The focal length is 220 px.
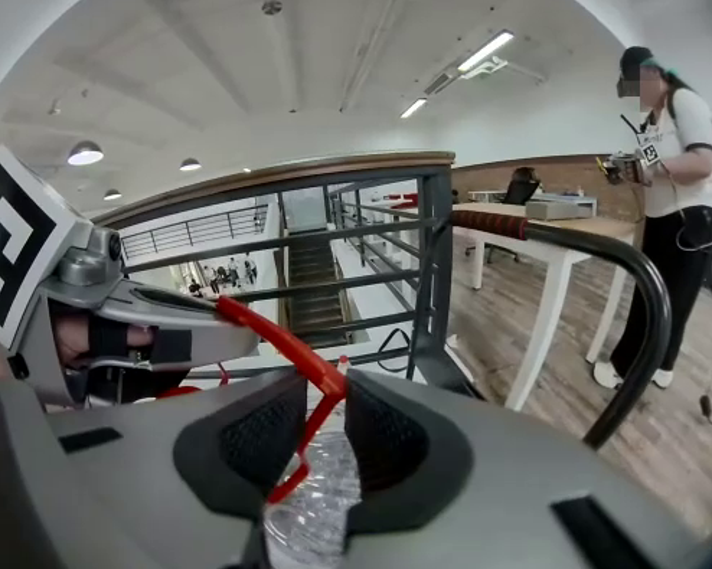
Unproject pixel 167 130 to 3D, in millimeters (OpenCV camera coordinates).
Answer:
(-4882, -4025, 3575)

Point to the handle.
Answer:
[310, 365]

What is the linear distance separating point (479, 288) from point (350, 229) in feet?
5.482

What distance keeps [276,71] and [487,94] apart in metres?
4.355

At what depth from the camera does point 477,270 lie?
71.36 inches

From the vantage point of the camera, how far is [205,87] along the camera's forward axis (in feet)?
8.638

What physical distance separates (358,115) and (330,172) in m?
6.076

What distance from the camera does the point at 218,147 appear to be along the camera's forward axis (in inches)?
181.24

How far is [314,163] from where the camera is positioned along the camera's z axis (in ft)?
1.918

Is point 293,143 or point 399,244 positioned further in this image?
point 293,143

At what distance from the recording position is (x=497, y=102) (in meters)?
3.131

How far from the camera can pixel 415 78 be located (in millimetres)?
3365

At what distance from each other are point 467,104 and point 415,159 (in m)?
5.460

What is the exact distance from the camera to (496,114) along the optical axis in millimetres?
3315

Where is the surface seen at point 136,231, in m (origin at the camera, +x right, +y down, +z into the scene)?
(-7.566, -1.693, 5.122)

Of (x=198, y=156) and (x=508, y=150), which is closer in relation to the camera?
(x=508, y=150)

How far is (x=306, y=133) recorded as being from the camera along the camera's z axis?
16.272 feet

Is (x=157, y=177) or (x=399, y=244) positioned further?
(x=157, y=177)
